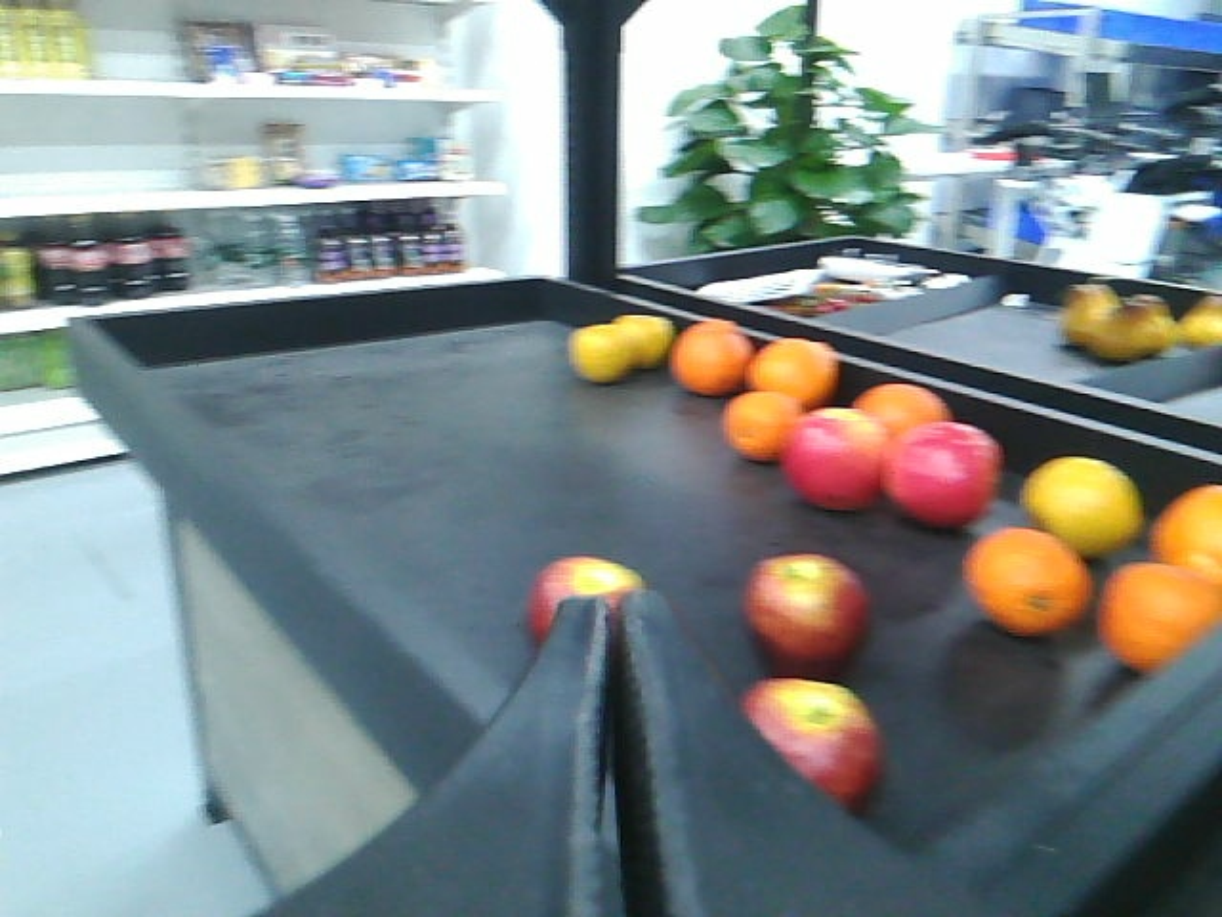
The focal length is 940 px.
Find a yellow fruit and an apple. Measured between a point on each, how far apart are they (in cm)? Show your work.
Yellow fruit: pixel (1083, 501), depth ≈ 75.3 cm
Apple: pixel (816, 725), depth ≈ 44.7 cm
Difference in the image plane ≈ 29.1 cm
Depth difference = 75.3 - 44.7 = 30.6 cm
Distance = √(difference in the image plane² + depth difference²) = √(29.1² + 30.6²) = 42.2 cm
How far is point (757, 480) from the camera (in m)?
0.93
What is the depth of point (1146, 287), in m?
1.58
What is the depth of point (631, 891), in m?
0.11
